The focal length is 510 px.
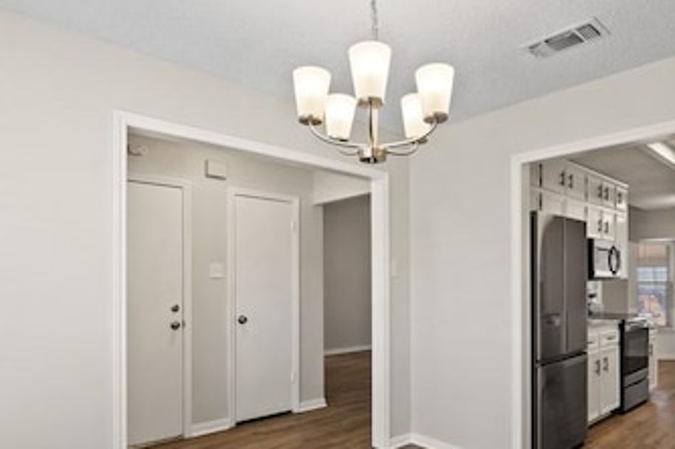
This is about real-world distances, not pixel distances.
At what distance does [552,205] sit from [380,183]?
1361 mm

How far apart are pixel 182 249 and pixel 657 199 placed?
6.48 m

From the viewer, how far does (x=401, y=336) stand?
12.9 ft

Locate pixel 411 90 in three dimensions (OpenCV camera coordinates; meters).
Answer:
(0.45, -0.77, 3.15)

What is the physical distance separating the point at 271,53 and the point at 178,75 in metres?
0.55

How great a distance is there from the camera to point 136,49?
2759 millimetres

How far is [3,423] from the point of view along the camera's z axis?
2156 millimetres

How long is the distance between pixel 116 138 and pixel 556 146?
2507mm

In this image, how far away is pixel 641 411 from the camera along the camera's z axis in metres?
4.70

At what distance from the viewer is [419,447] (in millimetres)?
3751

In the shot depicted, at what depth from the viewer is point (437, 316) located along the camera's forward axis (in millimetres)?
3798

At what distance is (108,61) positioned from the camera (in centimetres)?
269

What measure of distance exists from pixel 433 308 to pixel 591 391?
1668 millimetres

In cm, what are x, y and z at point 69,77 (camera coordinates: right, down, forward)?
(-125, -66, 256)

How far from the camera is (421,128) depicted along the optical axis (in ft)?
7.15

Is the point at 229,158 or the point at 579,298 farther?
the point at 229,158

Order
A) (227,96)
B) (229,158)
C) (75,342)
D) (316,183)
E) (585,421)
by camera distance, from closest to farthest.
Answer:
(75,342)
(227,96)
(585,421)
(229,158)
(316,183)

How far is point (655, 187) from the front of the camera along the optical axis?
6127mm

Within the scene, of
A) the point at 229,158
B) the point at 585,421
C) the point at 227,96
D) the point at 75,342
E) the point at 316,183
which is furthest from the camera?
the point at 316,183

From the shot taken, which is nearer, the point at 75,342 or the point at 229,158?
the point at 75,342

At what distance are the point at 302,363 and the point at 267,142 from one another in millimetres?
2641

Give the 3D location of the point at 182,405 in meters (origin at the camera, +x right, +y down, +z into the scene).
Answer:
(-1.29, 1.54, 4.13)

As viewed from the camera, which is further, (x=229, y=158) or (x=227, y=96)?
(x=229, y=158)
